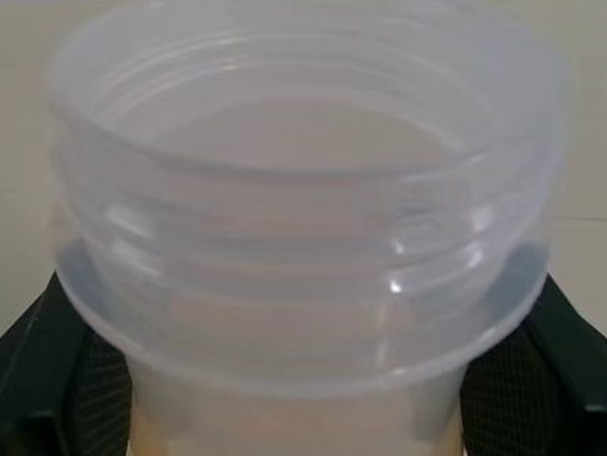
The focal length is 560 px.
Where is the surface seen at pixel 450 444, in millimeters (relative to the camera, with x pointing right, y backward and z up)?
(20, -79, -30)

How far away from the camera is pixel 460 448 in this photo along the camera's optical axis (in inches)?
3.25

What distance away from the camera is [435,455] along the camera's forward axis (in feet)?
0.260

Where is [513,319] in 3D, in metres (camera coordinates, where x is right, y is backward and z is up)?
(0.025, -0.069, -0.011)

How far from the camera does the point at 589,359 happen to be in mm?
65

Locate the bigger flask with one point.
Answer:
[304,177]

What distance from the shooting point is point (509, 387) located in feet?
0.226

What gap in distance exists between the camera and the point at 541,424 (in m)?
0.065

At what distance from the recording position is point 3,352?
6.0cm

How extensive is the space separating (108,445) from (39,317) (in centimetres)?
1.7

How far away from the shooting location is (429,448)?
0.078 m

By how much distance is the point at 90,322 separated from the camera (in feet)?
0.208
